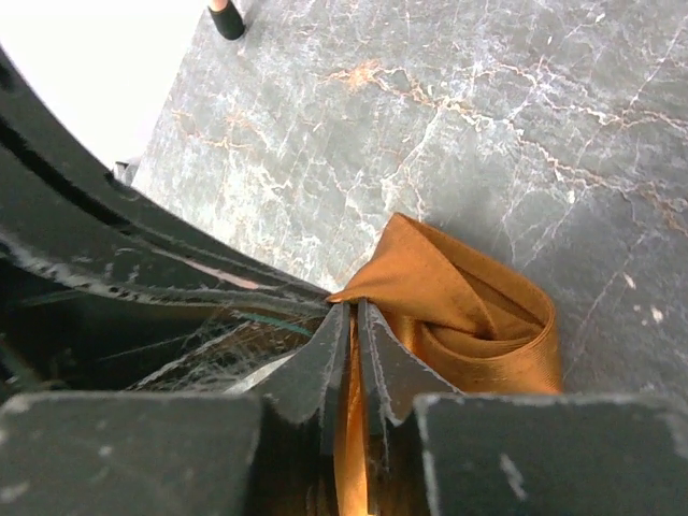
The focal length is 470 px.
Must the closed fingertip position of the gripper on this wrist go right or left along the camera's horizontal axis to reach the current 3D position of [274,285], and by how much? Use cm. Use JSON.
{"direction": "left", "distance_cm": 2.4}

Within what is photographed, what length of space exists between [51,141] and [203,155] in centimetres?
28.2

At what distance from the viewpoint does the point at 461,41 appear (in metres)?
0.18

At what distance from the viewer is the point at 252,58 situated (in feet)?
1.08

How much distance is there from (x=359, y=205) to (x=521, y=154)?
0.08 m

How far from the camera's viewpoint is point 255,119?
30.9 centimetres

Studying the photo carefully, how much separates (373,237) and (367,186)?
0.080ft

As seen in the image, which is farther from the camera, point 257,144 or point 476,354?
point 257,144

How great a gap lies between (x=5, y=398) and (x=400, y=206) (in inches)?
5.60

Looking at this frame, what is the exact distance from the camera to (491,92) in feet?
0.54

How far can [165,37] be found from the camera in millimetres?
493

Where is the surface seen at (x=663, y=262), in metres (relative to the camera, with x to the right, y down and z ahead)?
(0.082, 0.001, 0.115)

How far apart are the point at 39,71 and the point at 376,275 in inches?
20.05

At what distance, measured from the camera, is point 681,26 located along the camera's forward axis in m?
0.12

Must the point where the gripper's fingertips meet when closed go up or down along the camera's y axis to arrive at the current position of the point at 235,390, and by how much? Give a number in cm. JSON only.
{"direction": "down", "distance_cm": 2.6}

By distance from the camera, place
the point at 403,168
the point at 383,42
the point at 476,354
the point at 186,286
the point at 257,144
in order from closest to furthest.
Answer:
the point at 186,286 → the point at 476,354 → the point at 403,168 → the point at 383,42 → the point at 257,144

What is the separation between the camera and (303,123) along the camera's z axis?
0.26 metres

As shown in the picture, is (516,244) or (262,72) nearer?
(516,244)

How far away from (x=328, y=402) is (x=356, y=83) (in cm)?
18.8

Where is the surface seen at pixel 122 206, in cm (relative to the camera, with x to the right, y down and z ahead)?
(-5.3, -1.2, 11.3)

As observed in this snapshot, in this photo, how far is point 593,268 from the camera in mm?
128

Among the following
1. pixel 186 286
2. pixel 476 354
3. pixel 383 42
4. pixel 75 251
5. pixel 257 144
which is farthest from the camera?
pixel 257 144

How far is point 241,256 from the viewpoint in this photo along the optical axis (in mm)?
137

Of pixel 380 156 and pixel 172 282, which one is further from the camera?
pixel 380 156

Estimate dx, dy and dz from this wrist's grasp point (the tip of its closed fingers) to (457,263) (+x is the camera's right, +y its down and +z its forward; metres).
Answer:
(0.034, -0.015, 0.001)

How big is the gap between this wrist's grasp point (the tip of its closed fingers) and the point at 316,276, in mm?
83

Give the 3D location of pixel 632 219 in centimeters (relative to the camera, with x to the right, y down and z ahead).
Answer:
(7.8, -1.0, 12.2)
